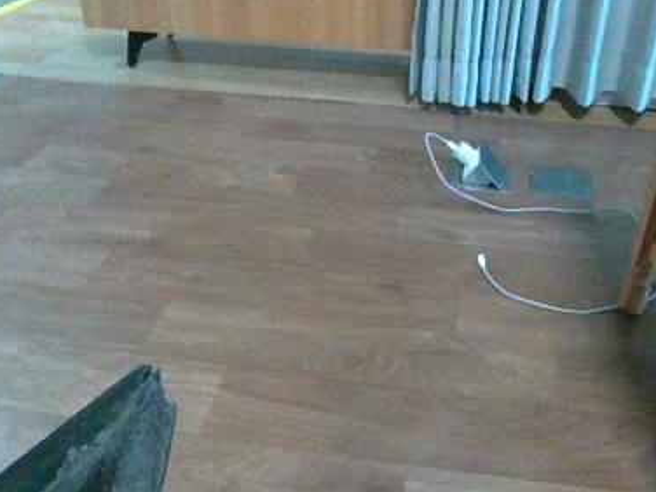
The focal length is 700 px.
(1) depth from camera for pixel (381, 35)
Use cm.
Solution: Approximately 172.2 cm
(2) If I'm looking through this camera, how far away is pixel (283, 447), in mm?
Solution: Approximately 808 mm
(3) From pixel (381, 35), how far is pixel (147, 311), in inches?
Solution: Approximately 39.7 in
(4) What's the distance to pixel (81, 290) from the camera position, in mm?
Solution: Approximately 1068 mm
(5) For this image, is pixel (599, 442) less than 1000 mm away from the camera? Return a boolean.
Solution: True
